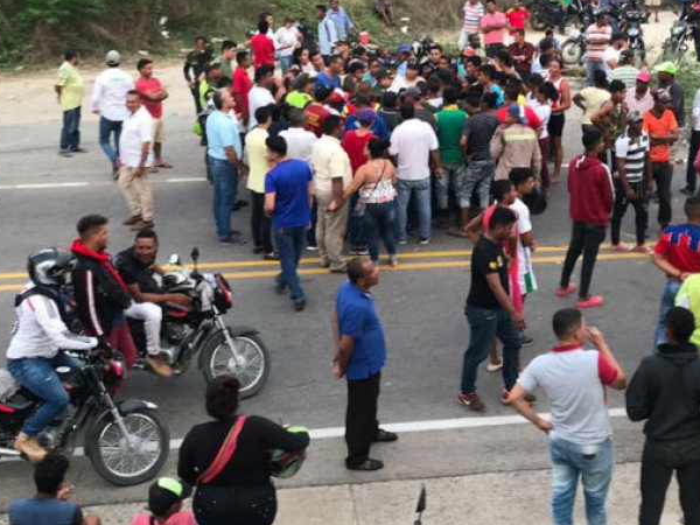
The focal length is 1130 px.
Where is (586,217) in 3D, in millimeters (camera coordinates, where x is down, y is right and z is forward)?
(-422, 2219, 10528)

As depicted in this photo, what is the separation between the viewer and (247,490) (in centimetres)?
592

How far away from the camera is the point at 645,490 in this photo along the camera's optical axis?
20.8 ft

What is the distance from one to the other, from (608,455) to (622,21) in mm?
18771

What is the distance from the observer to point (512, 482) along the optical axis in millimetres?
7794

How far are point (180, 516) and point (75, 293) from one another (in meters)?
2.76

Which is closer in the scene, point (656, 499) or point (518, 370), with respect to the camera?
point (656, 499)

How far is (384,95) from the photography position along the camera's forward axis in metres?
13.5

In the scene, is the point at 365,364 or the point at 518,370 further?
the point at 518,370

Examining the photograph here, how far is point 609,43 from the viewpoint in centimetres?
1808

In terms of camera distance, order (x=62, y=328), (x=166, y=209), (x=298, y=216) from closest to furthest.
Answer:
(x=62, y=328) < (x=298, y=216) < (x=166, y=209)

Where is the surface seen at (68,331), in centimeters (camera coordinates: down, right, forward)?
(47, -191, 771)

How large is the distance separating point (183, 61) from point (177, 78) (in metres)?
1.61

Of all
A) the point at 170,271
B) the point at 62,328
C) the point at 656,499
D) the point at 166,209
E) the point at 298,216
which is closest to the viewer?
the point at 656,499

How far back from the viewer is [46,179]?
1536 centimetres

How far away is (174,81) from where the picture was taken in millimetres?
22124

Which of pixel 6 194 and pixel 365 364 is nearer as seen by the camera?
pixel 365 364

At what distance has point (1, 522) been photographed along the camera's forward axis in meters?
7.53

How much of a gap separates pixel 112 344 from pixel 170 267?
3.13 feet

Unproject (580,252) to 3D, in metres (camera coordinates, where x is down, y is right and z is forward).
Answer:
(-0.10, 2.26, 10.99)

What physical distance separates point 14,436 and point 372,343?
2.59 metres

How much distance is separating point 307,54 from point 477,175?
4.73 meters

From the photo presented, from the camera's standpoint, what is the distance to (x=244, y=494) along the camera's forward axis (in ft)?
19.4
